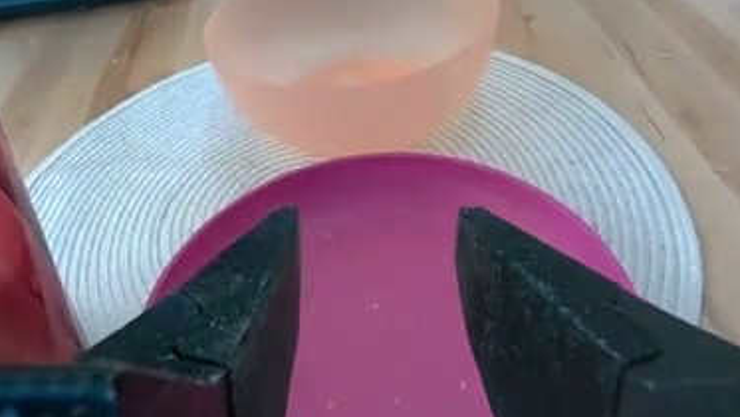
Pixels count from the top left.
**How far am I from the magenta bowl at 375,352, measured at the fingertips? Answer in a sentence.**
The magenta bowl at 375,352 is located 17.6 cm from the end effector's fingertips.

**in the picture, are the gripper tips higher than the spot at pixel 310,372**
Yes.

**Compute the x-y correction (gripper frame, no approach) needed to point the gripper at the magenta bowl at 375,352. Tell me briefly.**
It's 1.2 cm right and 12.6 cm down.

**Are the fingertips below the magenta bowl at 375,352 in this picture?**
No.

